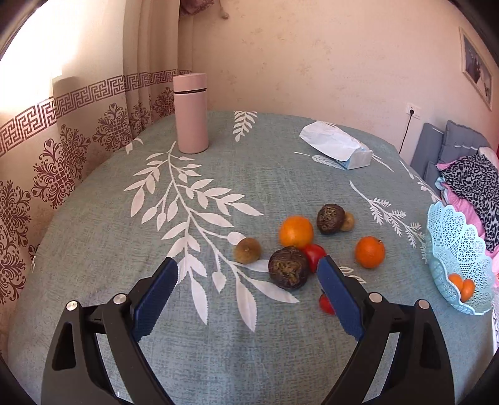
direction to move the pink tumbler at column 189, row 88 to reach the small red fruit at column 314, row 252, left or right: right
As the camera sees it, getting the brown fruit at column 248, row 249 to the pink tumbler at column 189, row 88 takes a move of 4.0 inches left, 9.9 inches up and 3.9 inches forward.
the on-screen vertical direction for getting the pink tumbler at column 189, row 88 to the small red fruit at column 314, row 252 is down
the depth move for the small red fruit at column 314, row 252 to reach the pink tumbler at column 189, row 88, relative to the camera, is farther
